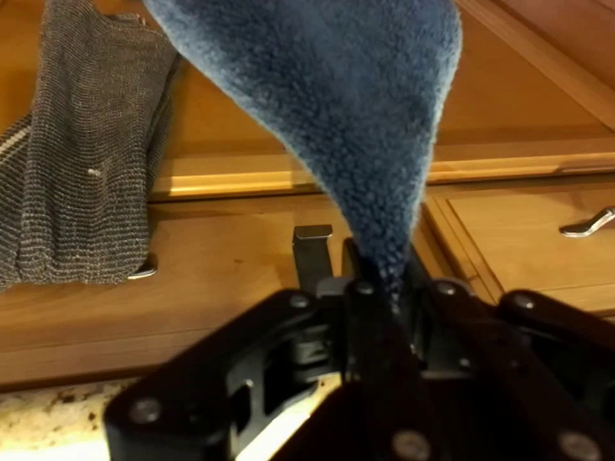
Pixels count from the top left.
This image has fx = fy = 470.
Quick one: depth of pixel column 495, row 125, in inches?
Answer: 21.0 inches.
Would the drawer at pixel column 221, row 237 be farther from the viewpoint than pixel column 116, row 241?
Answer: Yep.
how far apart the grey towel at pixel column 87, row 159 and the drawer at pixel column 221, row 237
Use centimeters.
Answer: 11.3 centimeters.
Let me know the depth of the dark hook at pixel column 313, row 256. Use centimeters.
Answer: 32.6 centimeters.
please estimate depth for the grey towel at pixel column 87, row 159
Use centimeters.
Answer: 34.2 centimeters.
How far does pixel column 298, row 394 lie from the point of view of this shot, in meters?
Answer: 0.121 meters.
